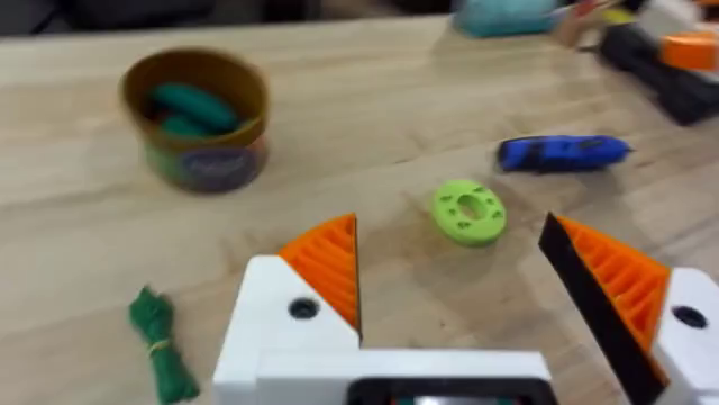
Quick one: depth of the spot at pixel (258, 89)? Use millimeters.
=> Roughly 433 millimeters.
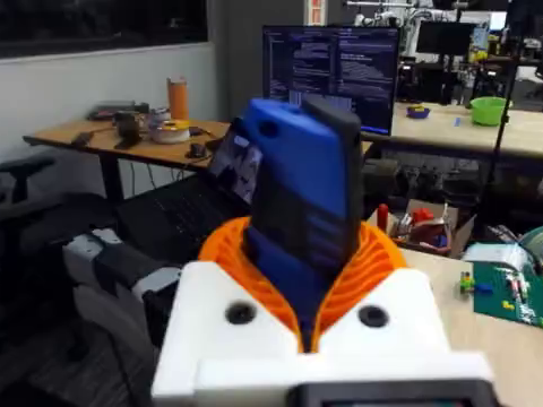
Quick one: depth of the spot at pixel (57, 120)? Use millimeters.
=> Roughly 2380 millimeters.
